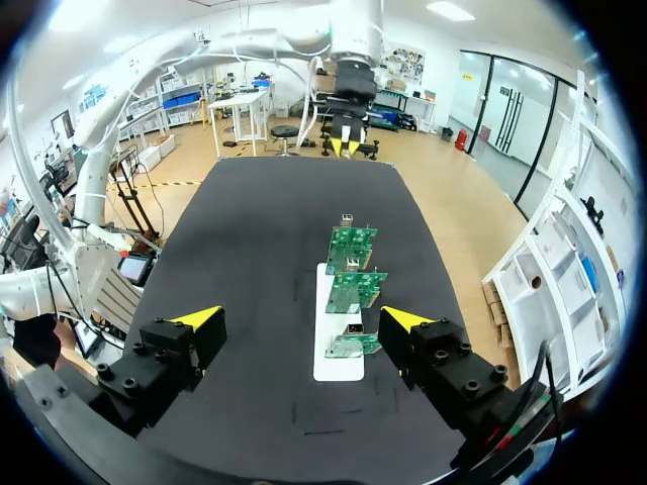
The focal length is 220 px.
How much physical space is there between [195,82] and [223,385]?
4.73 metres

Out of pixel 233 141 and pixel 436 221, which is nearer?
pixel 436 221

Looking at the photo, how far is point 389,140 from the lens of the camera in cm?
295.9

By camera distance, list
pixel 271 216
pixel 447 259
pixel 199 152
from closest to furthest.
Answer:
pixel 271 216 → pixel 447 259 → pixel 199 152

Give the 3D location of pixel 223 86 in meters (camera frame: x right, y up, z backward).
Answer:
(-0.936, 1.631, -1.770)

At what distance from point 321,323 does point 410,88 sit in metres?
4.63

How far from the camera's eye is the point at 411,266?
1.421 ft

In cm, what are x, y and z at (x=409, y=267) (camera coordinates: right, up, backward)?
(22.0, -6.9, -43.2)

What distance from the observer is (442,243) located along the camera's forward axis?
1.51m

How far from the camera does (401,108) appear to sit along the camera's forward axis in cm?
342.1

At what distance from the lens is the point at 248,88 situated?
2105 mm

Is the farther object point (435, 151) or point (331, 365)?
point (435, 151)

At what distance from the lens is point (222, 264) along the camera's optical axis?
1.370ft

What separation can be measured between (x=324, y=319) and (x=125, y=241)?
195.1 cm

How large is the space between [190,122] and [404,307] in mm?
4921

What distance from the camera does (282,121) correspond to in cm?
334.9

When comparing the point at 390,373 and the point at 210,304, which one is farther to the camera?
the point at 210,304

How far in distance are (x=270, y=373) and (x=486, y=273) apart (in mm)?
1822

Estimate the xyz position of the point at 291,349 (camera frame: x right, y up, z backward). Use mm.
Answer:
(-29, -183, -310)

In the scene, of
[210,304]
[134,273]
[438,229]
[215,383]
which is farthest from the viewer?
[438,229]

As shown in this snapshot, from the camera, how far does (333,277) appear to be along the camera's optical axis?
0.41 metres

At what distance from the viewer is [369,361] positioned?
0.972ft

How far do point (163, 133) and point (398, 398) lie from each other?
13.839 ft
